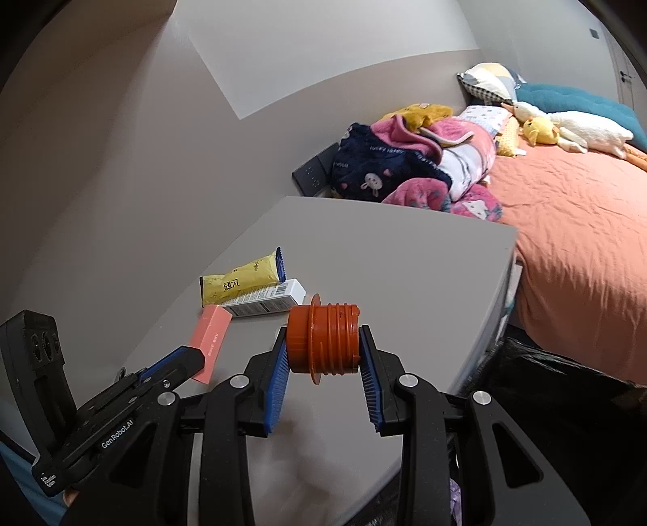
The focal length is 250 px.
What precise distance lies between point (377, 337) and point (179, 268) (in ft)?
1.403

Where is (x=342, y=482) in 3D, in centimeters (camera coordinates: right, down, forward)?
(1.3, 16.1, 13.9)

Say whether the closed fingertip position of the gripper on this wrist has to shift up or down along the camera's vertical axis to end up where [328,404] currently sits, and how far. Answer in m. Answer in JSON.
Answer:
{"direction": "down", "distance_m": 0.078}

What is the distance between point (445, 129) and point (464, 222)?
510 millimetres

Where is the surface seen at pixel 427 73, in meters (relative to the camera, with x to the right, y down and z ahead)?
(0.475, -0.919, 0.800)

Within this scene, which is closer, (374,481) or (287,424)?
(374,481)

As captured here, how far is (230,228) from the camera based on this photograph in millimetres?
508

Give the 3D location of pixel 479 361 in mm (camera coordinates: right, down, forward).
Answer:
(180, 103, 235)

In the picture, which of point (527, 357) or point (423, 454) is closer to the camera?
point (423, 454)

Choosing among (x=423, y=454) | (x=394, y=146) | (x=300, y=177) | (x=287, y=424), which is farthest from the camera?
(x=300, y=177)

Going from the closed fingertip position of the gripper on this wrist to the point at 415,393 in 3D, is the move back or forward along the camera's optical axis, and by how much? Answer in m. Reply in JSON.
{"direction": "back", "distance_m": 0.062}

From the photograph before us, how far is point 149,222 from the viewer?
38.6cm

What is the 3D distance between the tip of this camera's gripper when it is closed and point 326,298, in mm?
155

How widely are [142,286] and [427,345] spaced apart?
1.665 ft

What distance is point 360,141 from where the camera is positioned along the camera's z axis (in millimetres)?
524

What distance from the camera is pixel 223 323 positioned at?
0.187 meters

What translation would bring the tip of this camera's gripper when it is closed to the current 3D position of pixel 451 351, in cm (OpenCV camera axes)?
(10.4, 2.9, 5.0)

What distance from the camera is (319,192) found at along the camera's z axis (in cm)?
61.9

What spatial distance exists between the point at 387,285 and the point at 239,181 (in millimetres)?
398

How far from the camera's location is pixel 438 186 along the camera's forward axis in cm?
40.5

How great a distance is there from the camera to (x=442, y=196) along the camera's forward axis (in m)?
0.415

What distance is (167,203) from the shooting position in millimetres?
400

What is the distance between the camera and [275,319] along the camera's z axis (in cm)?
29.6

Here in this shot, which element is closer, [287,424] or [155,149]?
[287,424]

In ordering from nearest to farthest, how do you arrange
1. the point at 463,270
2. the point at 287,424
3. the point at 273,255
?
the point at 287,424 → the point at 463,270 → the point at 273,255

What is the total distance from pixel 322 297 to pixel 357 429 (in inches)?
6.15

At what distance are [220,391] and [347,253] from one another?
10.60 inches
